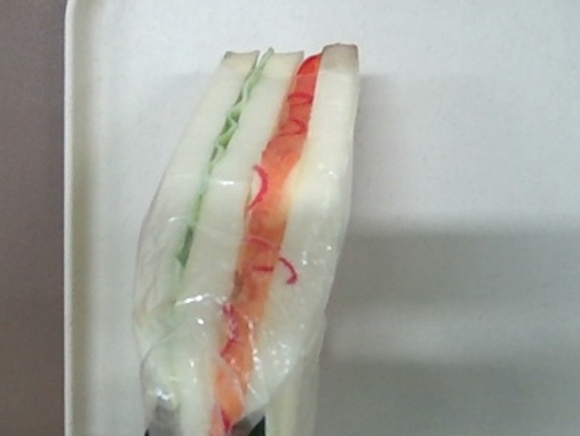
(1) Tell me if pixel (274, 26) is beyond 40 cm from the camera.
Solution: Nope.
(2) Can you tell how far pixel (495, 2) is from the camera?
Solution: Roughly 23.2 cm.
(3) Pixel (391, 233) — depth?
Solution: Roughly 24.4 cm.
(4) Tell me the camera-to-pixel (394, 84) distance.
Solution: Roughly 23.7 cm.
